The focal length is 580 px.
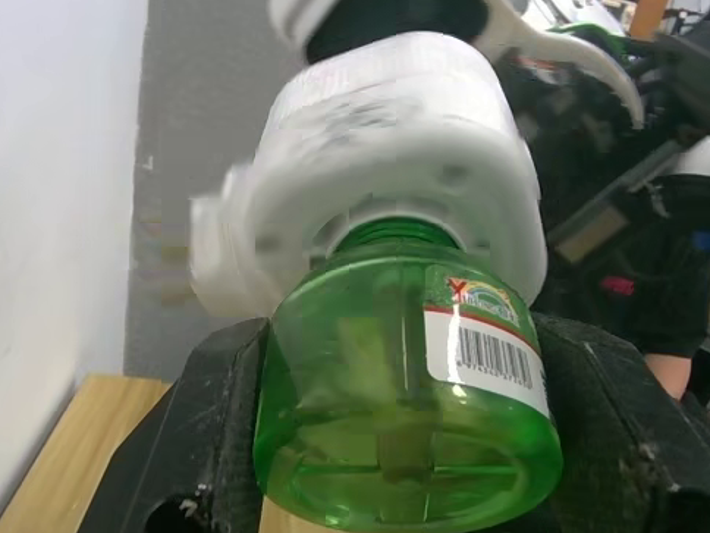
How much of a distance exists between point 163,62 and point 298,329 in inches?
25.48

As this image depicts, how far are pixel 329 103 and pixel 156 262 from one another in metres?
0.65

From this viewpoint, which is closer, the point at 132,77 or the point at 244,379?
the point at 244,379

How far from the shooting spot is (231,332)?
8.6 cm

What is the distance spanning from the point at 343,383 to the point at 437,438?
0.01 meters

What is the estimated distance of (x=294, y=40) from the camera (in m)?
0.15

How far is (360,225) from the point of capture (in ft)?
0.32

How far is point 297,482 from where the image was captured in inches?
3.00

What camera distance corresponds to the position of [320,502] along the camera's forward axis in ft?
0.26

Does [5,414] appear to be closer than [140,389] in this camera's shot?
Yes

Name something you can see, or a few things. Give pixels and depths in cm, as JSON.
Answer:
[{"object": "bottle", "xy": [401, 397], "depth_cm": 6.6}, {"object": "white mosquito repellent heater", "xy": [392, 132], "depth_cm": 9.2}]

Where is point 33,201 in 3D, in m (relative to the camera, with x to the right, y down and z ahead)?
(-0.217, -0.043, 0.388)

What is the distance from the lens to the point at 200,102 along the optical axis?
2.183 ft

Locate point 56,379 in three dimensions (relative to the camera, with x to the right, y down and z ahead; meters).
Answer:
(-0.241, 0.091, 0.459)

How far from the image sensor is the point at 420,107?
0.310ft

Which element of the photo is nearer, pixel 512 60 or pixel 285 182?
pixel 285 182

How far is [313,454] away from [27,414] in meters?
0.41

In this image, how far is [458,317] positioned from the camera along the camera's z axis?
0.242 feet
